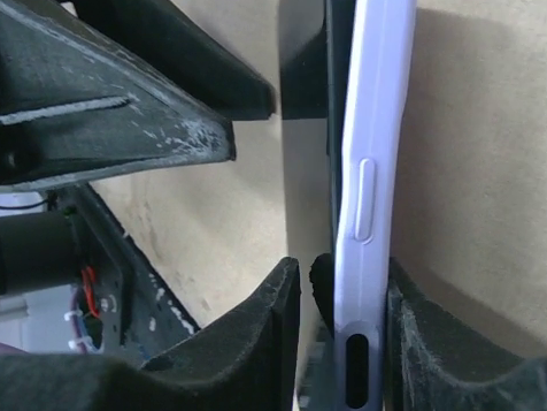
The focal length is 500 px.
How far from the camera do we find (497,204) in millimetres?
127

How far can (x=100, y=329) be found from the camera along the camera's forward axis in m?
0.455

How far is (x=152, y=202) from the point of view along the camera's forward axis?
0.332 meters

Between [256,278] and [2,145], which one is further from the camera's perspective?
[256,278]

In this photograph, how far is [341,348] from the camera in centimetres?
11.1

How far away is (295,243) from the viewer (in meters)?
0.156

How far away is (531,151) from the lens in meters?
0.118

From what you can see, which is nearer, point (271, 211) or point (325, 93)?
point (325, 93)

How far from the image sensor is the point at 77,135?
175 millimetres

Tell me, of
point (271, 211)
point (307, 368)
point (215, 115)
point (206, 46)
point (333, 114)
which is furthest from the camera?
point (271, 211)

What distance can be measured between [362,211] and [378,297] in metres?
0.021

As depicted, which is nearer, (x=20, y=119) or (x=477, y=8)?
(x=477, y=8)

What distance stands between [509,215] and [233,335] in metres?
0.080

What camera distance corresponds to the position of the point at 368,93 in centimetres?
10.1

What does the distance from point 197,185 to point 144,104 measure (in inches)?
4.46

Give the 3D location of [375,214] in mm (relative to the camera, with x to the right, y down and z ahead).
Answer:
(22, 2, 106)

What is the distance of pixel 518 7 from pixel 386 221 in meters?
0.064

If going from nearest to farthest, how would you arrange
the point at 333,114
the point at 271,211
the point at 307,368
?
the point at 333,114, the point at 307,368, the point at 271,211

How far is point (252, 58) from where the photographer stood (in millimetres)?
217

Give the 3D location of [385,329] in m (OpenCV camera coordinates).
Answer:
(0.026, 0.029, 0.113)

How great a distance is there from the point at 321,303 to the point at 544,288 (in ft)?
0.187

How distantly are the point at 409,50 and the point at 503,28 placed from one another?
0.038 meters

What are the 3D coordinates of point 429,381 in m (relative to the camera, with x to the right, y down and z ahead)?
(0.021, 0.024, 0.064)
